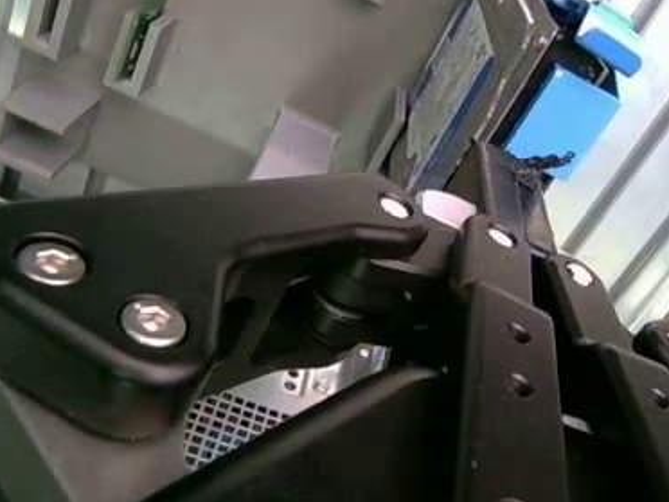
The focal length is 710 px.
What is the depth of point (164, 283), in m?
0.08
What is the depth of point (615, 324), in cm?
12.1
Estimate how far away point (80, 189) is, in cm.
37.0
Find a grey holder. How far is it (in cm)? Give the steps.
Location: (49, 117)
Edge pixels: (32, 173), (57, 81)
Size in the image = √((57 - 32)² + (173 - 81)²) = 95 px
Actual size ≈ 4.4 cm
Depth = focal length · actual size / size in the image = 710 · 4.4 / 95 = 32.9 cm
